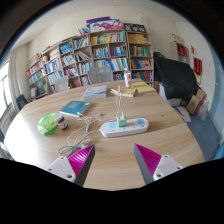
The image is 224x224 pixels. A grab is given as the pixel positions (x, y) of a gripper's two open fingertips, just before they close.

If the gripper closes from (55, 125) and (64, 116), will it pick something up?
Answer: Yes

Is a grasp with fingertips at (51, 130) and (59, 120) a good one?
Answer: No

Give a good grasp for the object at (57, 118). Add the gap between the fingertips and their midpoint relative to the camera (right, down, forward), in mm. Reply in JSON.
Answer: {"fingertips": [[55, 123], [65, 117]], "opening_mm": 78, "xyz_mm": [-304, 52, 451]}

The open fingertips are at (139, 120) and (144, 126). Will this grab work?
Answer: No

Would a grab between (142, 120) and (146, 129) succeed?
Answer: No

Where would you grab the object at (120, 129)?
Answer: [[114, 118], [128, 117]]

